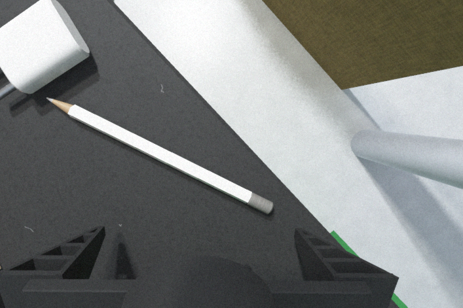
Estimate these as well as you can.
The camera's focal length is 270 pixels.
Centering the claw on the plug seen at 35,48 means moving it 3.4 in left and 3.9 in up.
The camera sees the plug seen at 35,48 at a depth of 5.4 in.
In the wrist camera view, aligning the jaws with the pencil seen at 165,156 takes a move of 0.8 in left and 1.6 in up.
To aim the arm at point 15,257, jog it 4.8 in left and 1.2 in down.
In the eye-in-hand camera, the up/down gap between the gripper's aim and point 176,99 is 2.8 in up.
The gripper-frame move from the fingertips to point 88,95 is 2.6 in left, 2.8 in up and 1.3 in forward.
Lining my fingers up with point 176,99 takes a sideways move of 0.5 in left.
